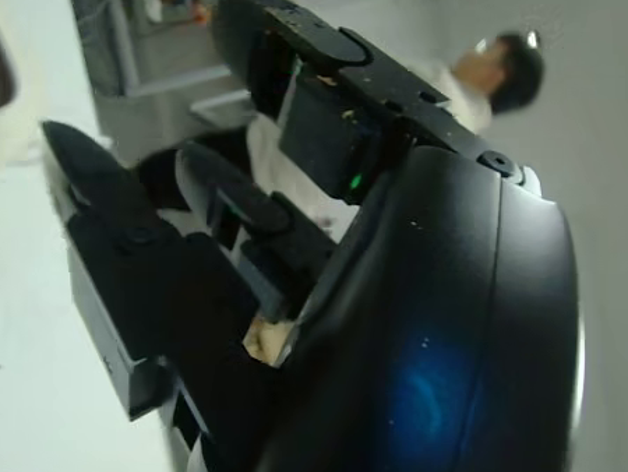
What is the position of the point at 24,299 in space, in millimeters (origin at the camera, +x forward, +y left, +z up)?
(349, 255, -56)

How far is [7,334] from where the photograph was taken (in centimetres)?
32.4

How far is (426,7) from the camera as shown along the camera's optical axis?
3.85 metres

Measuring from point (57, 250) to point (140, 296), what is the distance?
1.333ft

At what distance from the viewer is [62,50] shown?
0.48 m

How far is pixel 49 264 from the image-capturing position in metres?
0.39

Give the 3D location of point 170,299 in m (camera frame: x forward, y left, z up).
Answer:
(0.071, 0.025, -0.011)

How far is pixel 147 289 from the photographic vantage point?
0.232ft

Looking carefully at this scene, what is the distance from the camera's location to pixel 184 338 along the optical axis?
67 mm

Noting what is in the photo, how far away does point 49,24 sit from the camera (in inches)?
18.26

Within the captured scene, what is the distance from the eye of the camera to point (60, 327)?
1.272 feet

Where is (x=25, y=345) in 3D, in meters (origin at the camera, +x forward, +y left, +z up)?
(0.340, 0.247, -0.094)

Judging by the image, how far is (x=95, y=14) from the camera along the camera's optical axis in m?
1.99
